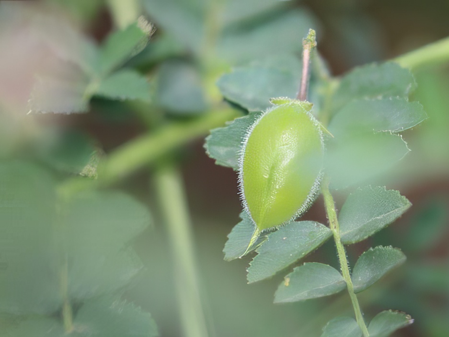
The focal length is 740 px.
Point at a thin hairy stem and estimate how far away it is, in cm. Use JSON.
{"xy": [305, 63], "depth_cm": 10.8}
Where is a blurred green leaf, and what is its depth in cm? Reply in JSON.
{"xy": [102, 241], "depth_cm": 11.7}
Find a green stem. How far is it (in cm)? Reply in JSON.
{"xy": [342, 255], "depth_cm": 10.1}
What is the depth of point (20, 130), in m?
0.151
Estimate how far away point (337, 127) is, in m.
0.114
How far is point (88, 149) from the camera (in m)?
0.140
